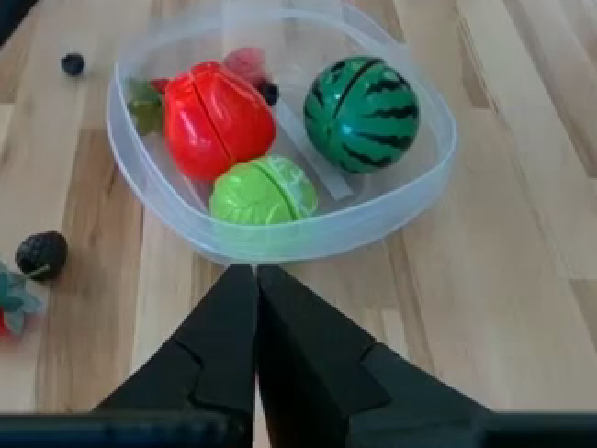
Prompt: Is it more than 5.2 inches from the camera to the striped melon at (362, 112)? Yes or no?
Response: Yes

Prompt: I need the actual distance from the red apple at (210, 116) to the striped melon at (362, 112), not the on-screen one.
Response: That's roughly 3.0 inches.

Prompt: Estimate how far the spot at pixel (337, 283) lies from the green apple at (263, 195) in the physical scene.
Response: ~2.6 inches

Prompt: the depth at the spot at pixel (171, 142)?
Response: That's 12.1 inches.

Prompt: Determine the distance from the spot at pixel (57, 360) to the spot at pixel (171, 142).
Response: My estimate is 4.8 inches.

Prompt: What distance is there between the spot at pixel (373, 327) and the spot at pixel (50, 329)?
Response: My estimate is 6.2 inches.

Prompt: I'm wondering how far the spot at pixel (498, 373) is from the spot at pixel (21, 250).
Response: I get 9.4 inches.

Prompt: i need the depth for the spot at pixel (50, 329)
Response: 10.8 inches or so.

